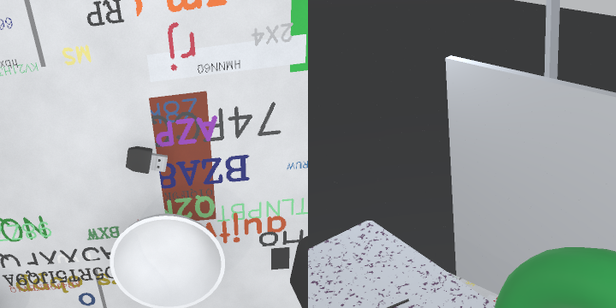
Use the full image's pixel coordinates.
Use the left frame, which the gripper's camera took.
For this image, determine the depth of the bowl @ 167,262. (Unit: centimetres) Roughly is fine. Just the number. 24
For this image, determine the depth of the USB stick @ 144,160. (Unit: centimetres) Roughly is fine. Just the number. 21
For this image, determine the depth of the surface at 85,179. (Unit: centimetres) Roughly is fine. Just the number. 23
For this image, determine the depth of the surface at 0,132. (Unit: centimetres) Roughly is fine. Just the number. 22
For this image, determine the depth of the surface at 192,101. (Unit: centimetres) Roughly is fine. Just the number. 20
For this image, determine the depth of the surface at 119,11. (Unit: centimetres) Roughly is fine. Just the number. 18
